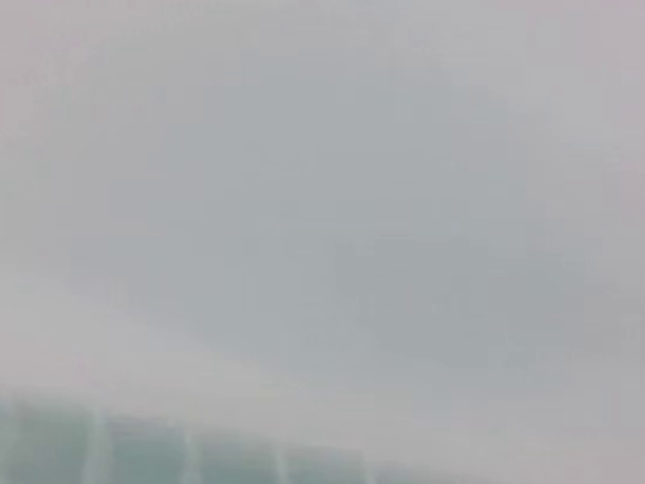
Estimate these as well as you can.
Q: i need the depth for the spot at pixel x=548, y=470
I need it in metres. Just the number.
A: 0.72
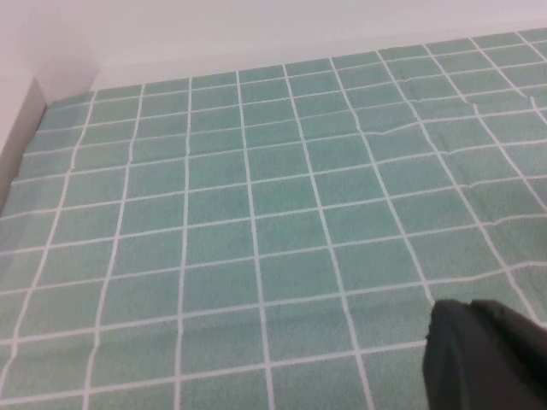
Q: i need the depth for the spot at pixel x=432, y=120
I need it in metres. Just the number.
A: 0.43
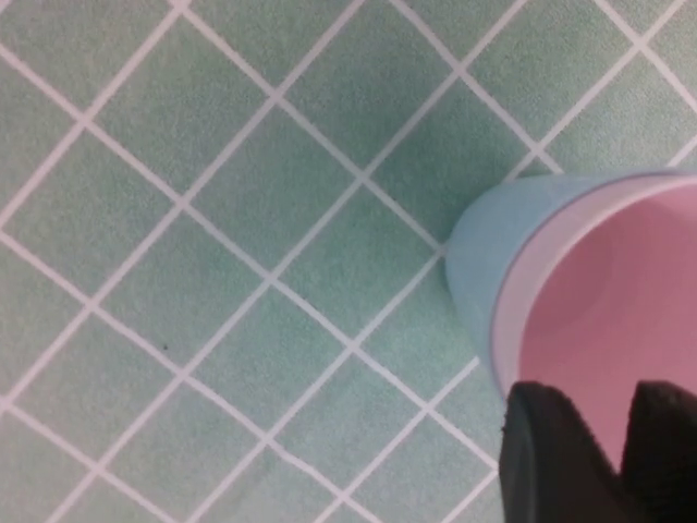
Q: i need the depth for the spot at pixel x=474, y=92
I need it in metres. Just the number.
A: 0.22
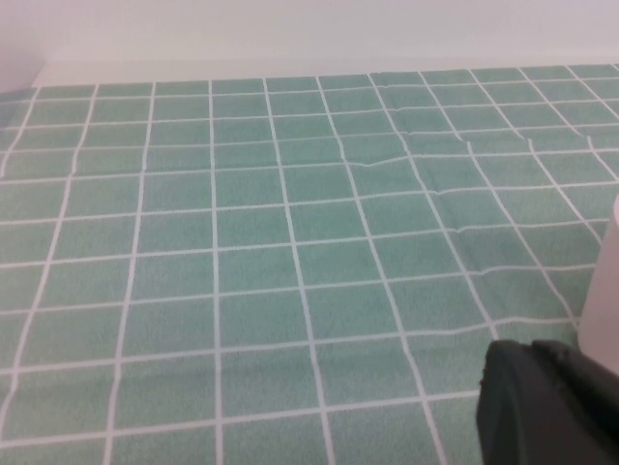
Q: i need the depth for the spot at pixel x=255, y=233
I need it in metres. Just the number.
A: 0.36
